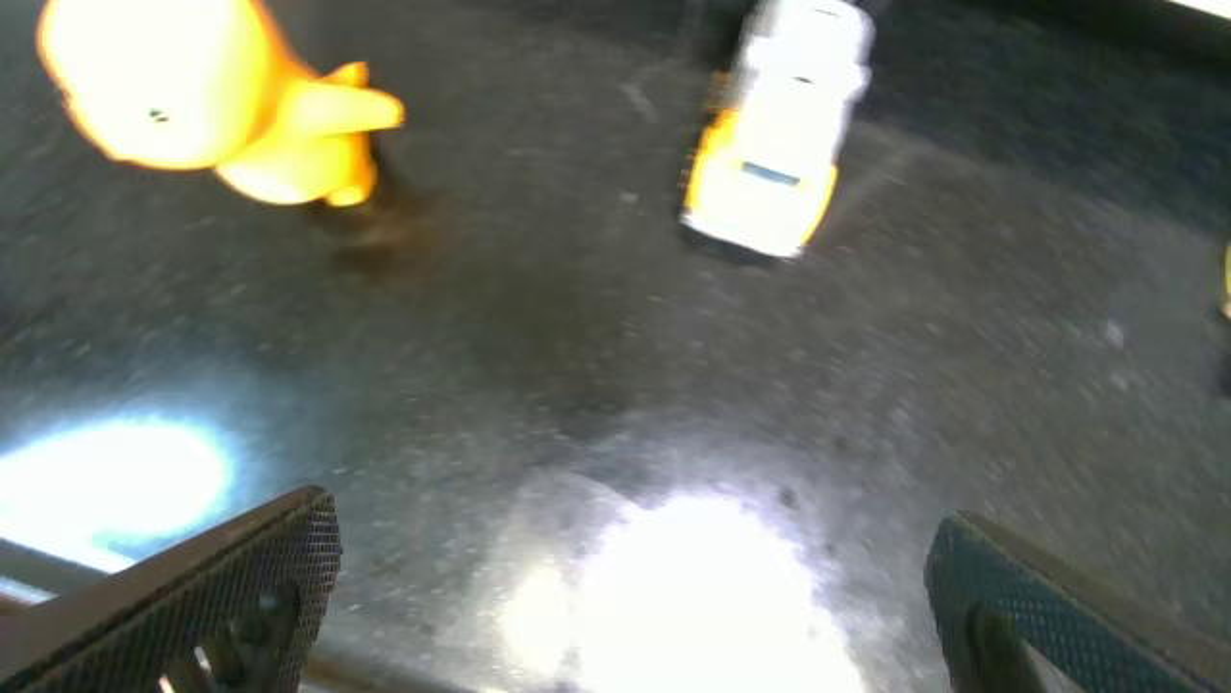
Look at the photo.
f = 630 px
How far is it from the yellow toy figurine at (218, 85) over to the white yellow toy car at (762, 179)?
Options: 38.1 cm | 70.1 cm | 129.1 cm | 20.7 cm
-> 20.7 cm
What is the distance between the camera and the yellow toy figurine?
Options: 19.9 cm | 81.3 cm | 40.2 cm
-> 19.9 cm
